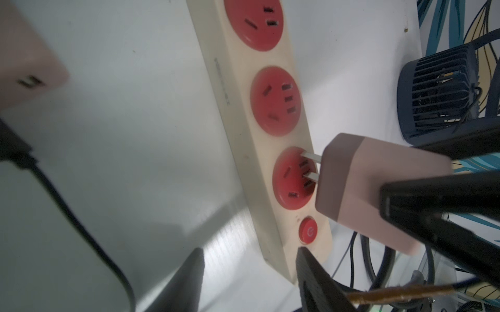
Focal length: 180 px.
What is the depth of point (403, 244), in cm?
7.4
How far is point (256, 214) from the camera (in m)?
0.118
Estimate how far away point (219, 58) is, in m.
0.093
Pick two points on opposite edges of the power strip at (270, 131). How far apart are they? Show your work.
Physical size ≈ 5.2 cm
Edges: (229, 144), (306, 121)
Apparent size = √((306 − 229)² + (144 − 121)²) = 80 px
